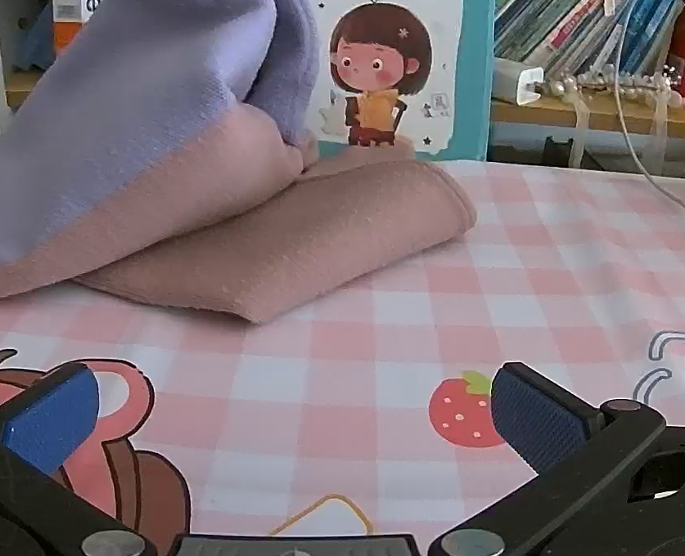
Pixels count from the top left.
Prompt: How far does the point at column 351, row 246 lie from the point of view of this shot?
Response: Approximately 0.279 m

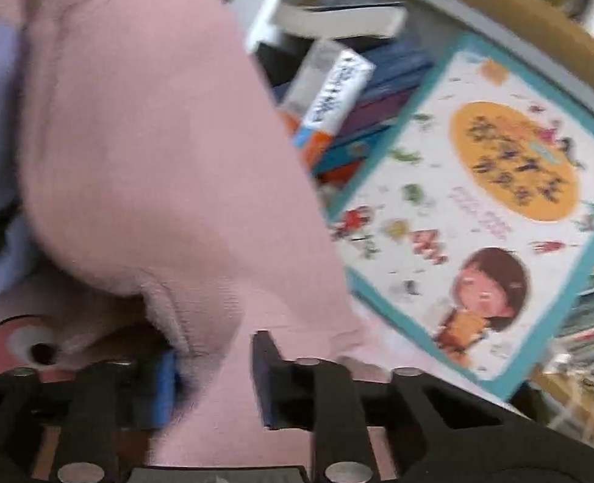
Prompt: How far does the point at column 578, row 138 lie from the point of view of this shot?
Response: Approximately 0.387 m

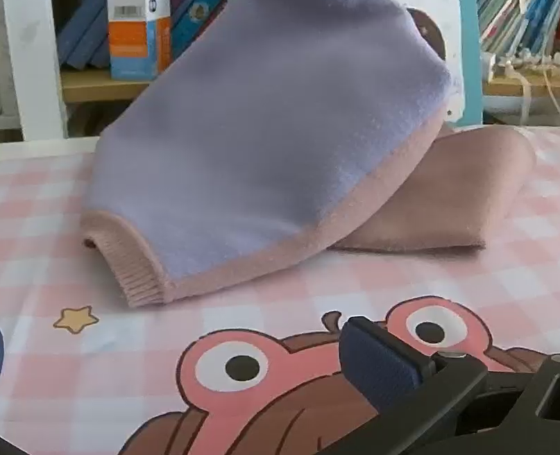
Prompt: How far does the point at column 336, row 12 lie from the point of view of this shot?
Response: Approximately 0.323 m

